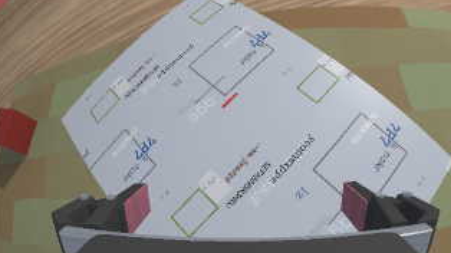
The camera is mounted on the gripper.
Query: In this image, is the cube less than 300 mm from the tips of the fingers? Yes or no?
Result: Yes.
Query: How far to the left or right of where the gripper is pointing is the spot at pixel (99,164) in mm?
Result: 125 mm to the left.
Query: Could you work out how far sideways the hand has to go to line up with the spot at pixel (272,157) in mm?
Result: 19 mm to the right.
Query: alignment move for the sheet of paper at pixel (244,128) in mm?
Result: 0 mm to the left, 30 mm up.
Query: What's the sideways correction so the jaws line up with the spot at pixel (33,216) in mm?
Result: 213 mm to the left.
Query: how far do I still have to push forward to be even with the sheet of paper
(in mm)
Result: 64 mm.
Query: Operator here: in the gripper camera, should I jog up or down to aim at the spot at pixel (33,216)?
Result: Down.
